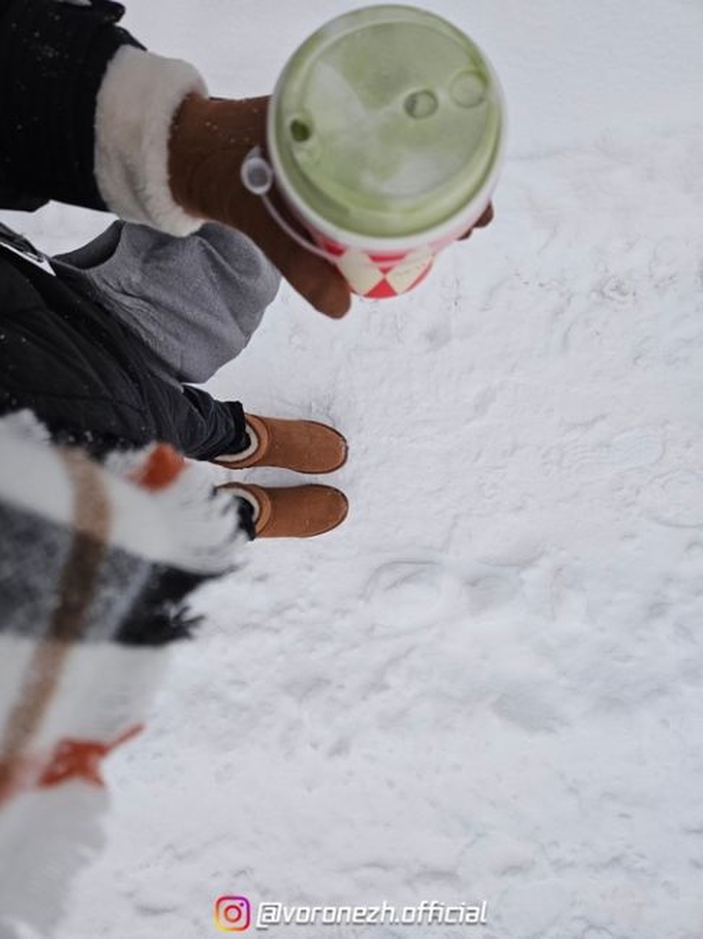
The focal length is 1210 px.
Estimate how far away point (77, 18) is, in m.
0.609
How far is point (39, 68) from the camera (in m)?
0.605
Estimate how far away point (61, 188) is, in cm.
63.3
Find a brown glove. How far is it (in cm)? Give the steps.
Position in the image: (233, 204)
Edges: (178, 111), (348, 308)
Span in pixels = sqrt((348 - 178)^2 + (308 - 111)^2) = 260 px
Actual span ≈ 13.1 cm
Depth = focal length * actual span / span in pixels = 1210 * 13.1 / 260 = 61.0 cm
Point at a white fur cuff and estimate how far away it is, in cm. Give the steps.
Position in the image: (142, 137)
Edges: (140, 49), (142, 223)
Span in pixels = sqrt((142 - 140)^2 + (223 - 49)^2) = 174 px
Actual span ≈ 8.7 cm
Depth = focal length * actual span / span in pixels = 1210 * 8.7 / 174 = 60.5 cm
